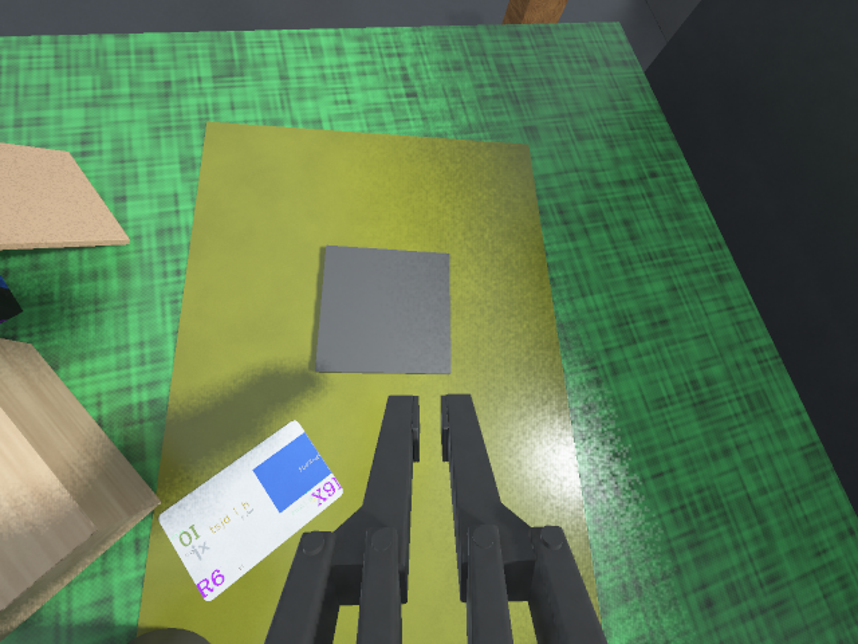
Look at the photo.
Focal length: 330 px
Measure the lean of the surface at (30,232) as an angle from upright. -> 47 degrees
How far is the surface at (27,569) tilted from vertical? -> 90 degrees
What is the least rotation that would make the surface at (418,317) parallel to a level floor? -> 0 degrees
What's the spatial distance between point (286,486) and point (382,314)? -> 119 millimeters
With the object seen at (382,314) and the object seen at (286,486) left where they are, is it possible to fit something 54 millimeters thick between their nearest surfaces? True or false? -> false
